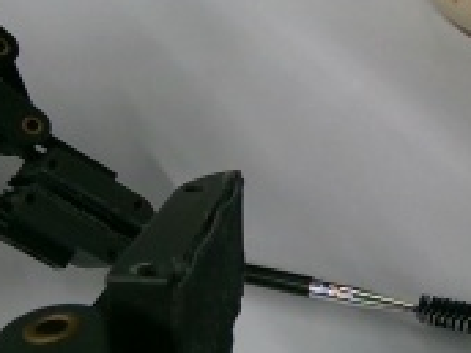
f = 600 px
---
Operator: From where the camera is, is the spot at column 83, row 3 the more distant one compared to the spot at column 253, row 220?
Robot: yes
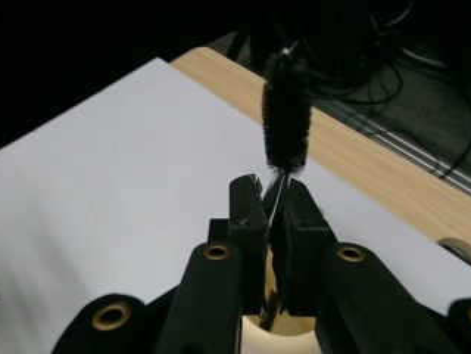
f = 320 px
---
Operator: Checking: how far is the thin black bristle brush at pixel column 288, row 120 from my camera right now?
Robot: 8.1 cm
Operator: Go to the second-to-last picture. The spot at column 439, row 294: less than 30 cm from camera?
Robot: yes
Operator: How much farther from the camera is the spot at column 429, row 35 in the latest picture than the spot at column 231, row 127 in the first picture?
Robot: 133.3 cm
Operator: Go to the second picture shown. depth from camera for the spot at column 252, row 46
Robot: 144.4 cm
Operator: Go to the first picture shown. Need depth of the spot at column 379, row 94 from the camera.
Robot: 20.3 cm
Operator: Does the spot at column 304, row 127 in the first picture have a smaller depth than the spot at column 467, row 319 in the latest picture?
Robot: no
